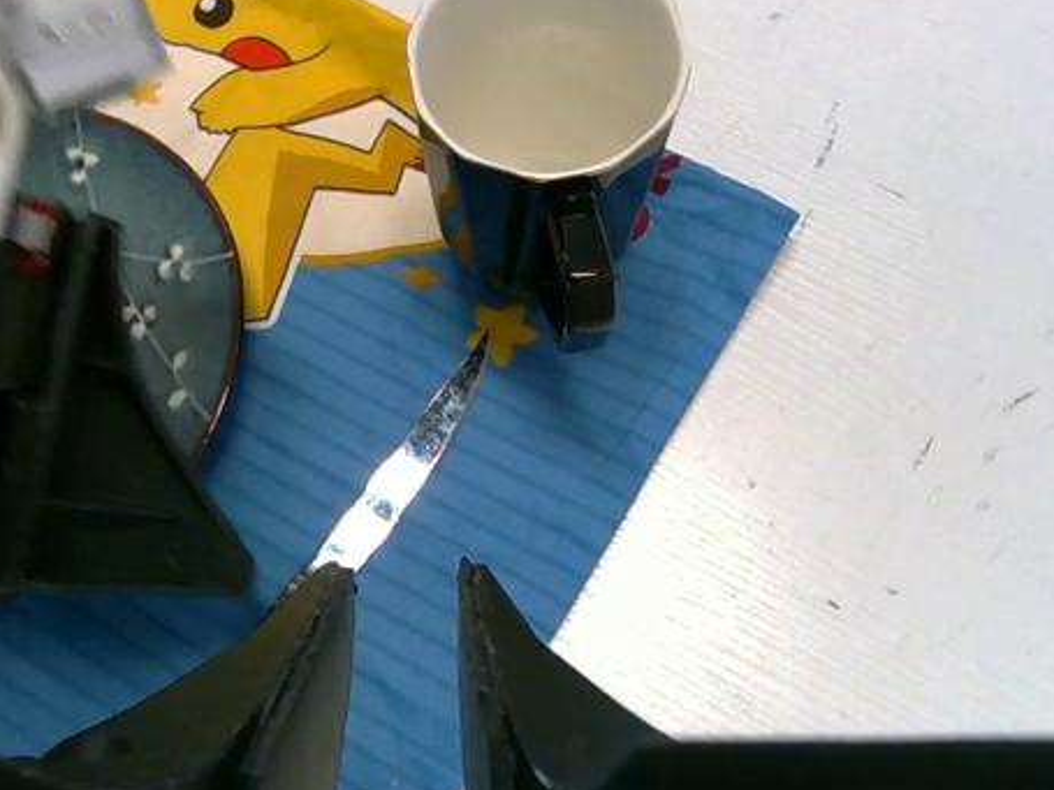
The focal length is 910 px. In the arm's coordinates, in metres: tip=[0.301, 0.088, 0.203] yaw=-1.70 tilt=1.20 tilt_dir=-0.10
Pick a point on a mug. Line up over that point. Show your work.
Mug: pixel (547, 59)
Where the gripper would land: (460, 687)
Gap right in the image ≈ 0.031 m
Gap up in the image ≈ 0.182 m
Image right, in the arm's axes = (cos(yaw), sin(yaw)) = (cos(-1.70), sin(-1.70)) = (-0.129, -0.992)
Image up, in the arm's axes = (-sin(yaw), cos(yaw)) = (0.992, -0.129)
Move = gap right * image right + gap up * image up = 0.031 * (-0.129, -0.992) + 0.182 * (0.992, -0.129) = (0.177, -0.054) m
Target = tip + move = (0.301, 0.088) + (0.177, -0.054) = (0.478, 0.034) m
Length of the move = sqrt(0.177^2 + (-0.054)^2) = 0.185 m
Lined up already (within 0.02 m)? 0.185 >= 0.02, so no
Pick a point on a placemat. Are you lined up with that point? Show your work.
Placemat: pixel (362, 313)
Where the gripper would land: (460, 687)
Gap right in the image ≈ -0.040 m
Gap up in the image ≈ 0.148 m
Image right, in the arm's axes = (cos(yaw), sin(yaw)) = (cos(-1.70), sin(-1.70)) = (-0.129, -0.992)
Image up, in the arm's axes = (-sin(yaw), cos(yaw)) = (0.992, -0.129)
Move = gap right * image right + gap up * image up = -0.040 * (-0.129, -0.992) + 0.148 * (0.992, -0.129) = (0.152, 0.021) m
Target = tip + move = (0.301, 0.088) + (0.152, 0.021) = (0.453, 0.109) m
Length of the move = sqrt(0.152^2 + 0.021^2) = 0.153 m
Lined up (within 0.02 m)? 0.153 >= 0.02, so no
